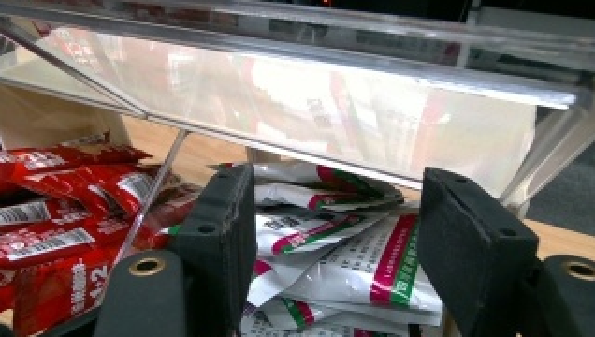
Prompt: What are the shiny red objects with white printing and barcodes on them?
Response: They are sealed red packets.

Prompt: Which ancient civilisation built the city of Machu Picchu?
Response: The Inca civilisation

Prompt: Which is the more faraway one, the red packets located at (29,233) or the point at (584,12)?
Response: The point at (584,12).

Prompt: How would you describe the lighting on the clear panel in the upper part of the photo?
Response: The panel is brightly lit and has a pale, washed-out glare.

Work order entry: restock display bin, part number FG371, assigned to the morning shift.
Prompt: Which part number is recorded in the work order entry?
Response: FG371

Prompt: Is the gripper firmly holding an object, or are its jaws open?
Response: The jaws are open and do not appear to be firmly holding anything.

